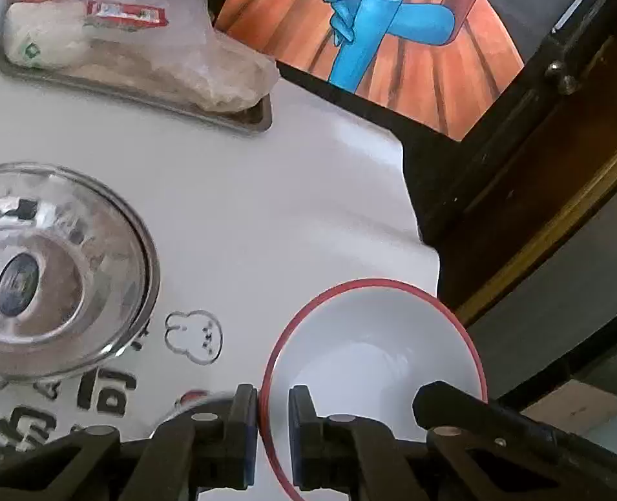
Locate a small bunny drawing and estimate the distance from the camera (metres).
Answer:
(194, 336), 0.314 metres

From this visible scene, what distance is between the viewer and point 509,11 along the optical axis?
82.8cm

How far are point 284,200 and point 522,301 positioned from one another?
2.455ft

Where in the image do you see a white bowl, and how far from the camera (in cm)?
(376,347), 17.8 cm

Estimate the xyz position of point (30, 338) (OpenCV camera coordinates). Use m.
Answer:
(-0.159, 0.049, 0.240)

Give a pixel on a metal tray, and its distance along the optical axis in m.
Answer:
(139, 96), 0.439 m

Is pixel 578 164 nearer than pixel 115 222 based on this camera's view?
No

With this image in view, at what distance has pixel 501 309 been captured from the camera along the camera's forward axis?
1046 mm

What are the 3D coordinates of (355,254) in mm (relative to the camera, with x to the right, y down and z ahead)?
(44, 4, 455)

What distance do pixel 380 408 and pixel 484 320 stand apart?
0.998 metres

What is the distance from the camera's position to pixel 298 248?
42.2 cm

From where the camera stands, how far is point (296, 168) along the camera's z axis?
1.650 feet

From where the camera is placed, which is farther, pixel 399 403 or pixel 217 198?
pixel 217 198

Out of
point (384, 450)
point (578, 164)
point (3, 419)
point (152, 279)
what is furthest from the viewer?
point (578, 164)

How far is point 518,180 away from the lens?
1.056 m

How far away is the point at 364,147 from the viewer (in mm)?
609

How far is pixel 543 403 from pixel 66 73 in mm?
972

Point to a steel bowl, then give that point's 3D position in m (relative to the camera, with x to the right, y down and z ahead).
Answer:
[26, 270], at (-0.178, 0.010, 0.269)

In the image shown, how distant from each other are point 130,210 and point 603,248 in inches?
34.44

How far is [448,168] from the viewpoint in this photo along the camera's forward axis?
3.710 feet

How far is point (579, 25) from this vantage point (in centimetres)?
84.5
